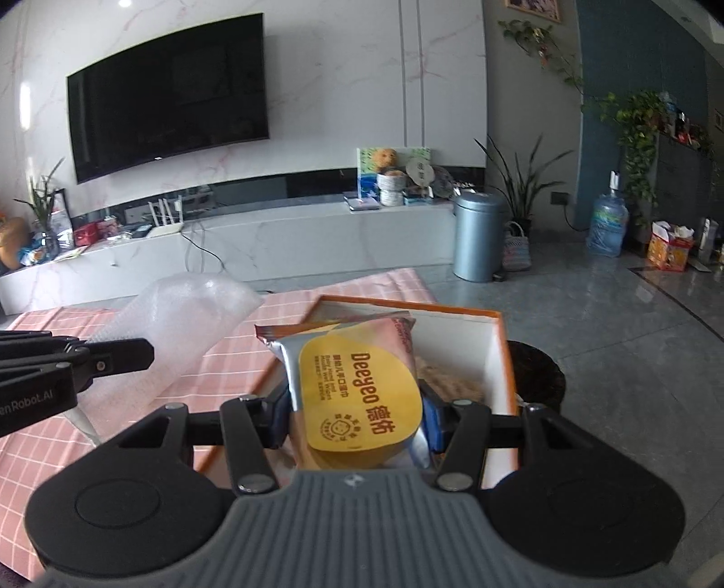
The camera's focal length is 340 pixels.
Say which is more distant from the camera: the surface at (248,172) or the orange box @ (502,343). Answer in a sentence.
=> Ranking the surface at (248,172) and the orange box @ (502,343) by depth, the farther comes out as the surface at (248,172).
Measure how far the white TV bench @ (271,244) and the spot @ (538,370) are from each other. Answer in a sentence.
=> The white TV bench @ (271,244) and the spot @ (538,370) sit about 4.2 feet from each other.
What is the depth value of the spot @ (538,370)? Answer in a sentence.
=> In this image, the depth of the spot @ (538,370) is roughly 2.3 feet.
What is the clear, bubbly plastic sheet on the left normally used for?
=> Cushioning items during packing
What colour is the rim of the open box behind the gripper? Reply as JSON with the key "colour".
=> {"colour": "orange"}
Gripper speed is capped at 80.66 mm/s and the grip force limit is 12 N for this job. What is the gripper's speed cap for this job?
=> 80.66 mm/s
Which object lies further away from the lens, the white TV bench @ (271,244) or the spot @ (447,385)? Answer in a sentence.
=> Checking the white TV bench @ (271,244) against the spot @ (447,385), the farther from the camera turns out to be the white TV bench.
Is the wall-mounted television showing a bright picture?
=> No, its screen is dark.
